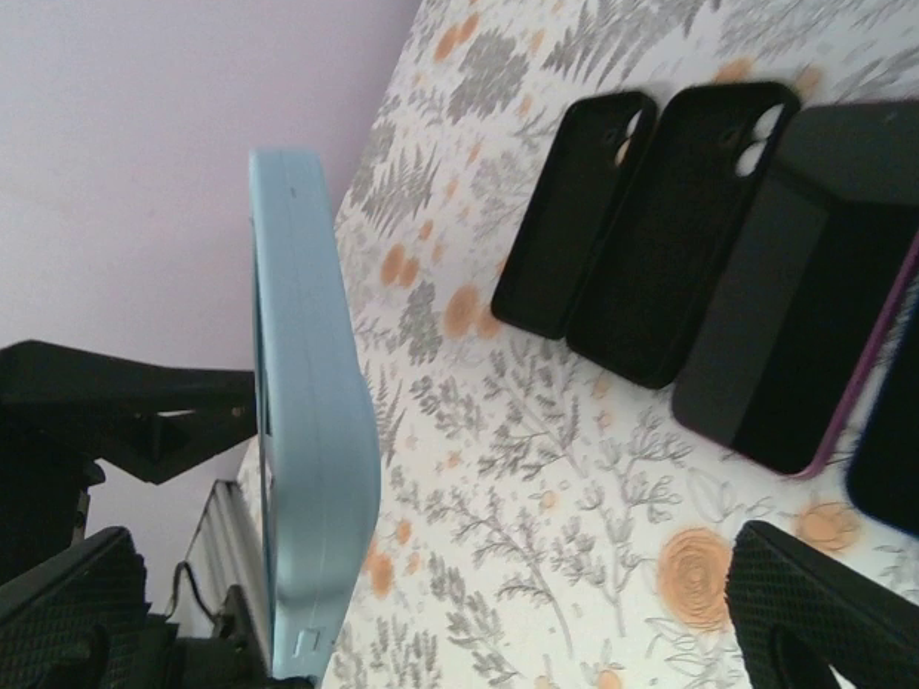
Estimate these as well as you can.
If the robot picked up the light blue case at column 314, row 425, would it need to carry it left or right to reach the phone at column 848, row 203? Format: JSON
Answer:
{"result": "right"}
Okay, so there's the light blue case at column 314, row 425. Is the phone closer to the camera than that, or farther? Format: JSON
Answer:
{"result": "farther"}
